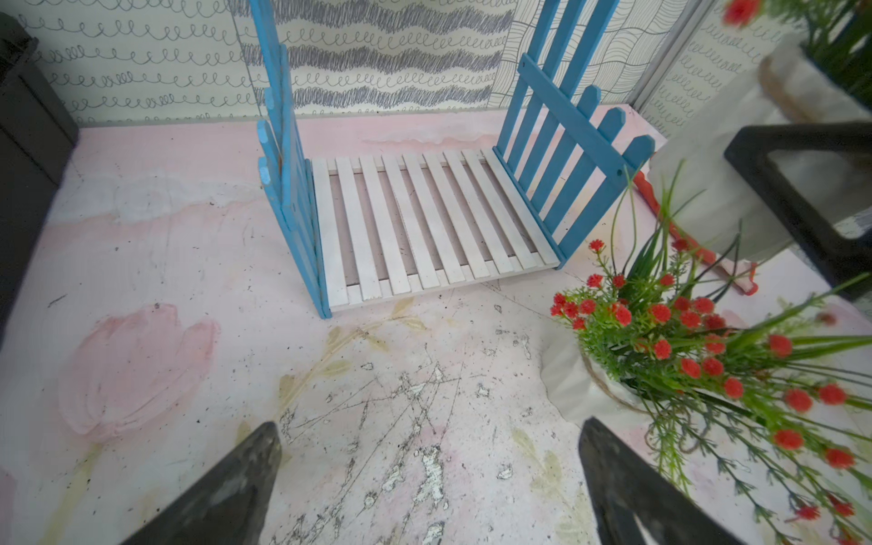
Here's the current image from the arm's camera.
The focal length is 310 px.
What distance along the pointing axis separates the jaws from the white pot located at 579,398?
12.3 centimeters.
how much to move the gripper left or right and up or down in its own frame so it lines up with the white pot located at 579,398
Right: 12.8 centimeters, down: 12.6 centimeters.
